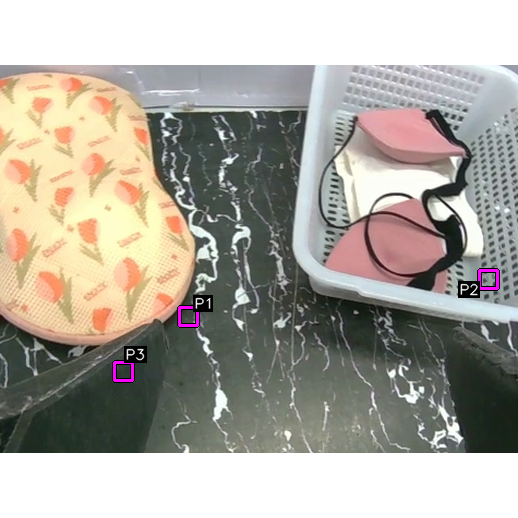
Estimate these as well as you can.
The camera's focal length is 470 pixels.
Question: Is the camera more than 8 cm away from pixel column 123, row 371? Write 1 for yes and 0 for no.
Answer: 1

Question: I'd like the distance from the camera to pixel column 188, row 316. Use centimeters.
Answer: 46.9 cm

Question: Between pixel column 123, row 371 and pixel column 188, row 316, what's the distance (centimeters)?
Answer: 35.1 cm

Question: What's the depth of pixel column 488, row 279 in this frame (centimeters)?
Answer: 50.4 cm

